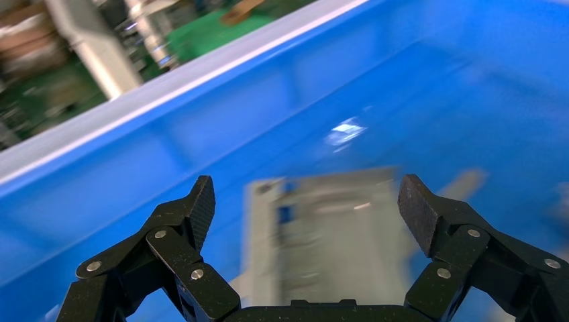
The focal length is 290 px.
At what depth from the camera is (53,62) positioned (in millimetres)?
2247

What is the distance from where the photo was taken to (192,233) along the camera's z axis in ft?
0.401

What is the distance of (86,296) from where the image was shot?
81mm

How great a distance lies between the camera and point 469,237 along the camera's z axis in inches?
3.94

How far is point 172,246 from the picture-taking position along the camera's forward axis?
99mm

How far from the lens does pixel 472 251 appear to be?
0.309 feet

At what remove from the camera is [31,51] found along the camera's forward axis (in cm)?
215.0
